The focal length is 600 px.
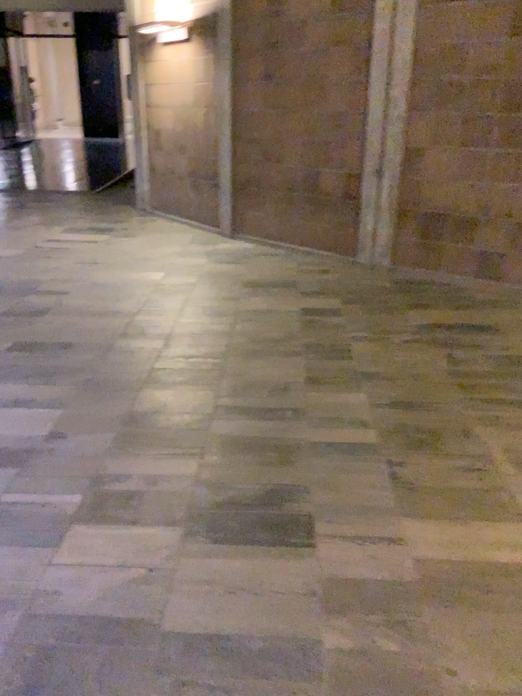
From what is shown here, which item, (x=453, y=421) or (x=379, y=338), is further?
(x=379, y=338)

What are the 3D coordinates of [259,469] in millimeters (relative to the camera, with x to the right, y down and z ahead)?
(-4, 491, 2443)

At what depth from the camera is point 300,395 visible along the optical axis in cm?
306

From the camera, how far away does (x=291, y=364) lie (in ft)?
11.2

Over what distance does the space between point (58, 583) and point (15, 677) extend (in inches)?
12.8

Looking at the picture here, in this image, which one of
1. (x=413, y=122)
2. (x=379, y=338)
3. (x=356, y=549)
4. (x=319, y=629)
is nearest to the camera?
(x=319, y=629)

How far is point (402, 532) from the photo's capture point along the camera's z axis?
207 centimetres

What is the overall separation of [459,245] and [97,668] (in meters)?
4.26

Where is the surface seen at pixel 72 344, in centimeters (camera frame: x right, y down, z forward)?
(-114, -2, 366)

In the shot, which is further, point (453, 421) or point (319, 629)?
point (453, 421)

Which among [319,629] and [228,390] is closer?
[319,629]

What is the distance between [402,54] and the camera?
4.78m

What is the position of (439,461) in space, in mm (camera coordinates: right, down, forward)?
(738, 469, 2507)

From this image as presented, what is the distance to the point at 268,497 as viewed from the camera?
89.1 inches

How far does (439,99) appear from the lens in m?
4.73

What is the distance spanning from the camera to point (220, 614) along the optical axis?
173cm

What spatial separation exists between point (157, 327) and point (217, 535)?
2069mm

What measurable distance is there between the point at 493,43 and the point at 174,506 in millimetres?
4062

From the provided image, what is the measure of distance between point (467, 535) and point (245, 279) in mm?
3183

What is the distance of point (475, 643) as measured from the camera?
1653mm

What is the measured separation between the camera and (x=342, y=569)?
6.25ft

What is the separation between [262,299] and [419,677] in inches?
127

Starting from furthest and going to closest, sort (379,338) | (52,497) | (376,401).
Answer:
(379,338) → (376,401) → (52,497)
